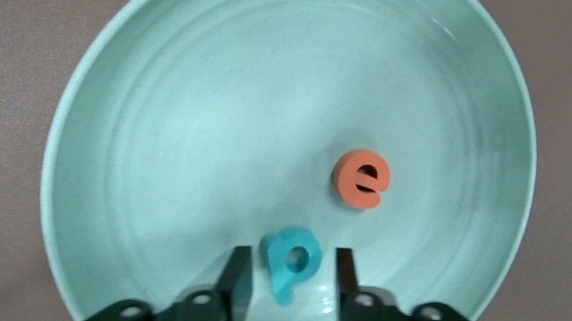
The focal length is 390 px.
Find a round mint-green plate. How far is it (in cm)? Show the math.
Pixel: (149, 129)
Opposite edges: (46, 149), (535, 149)
Size in the image = 535 − 46 = 489 px
Physical size ≈ 19.1 cm
Distance from the camera = focal length × physical size / size in the image = 390 × 19.1 / 489 = 15.2 cm
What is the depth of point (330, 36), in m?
0.16
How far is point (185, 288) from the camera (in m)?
0.16
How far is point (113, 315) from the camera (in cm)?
10.7
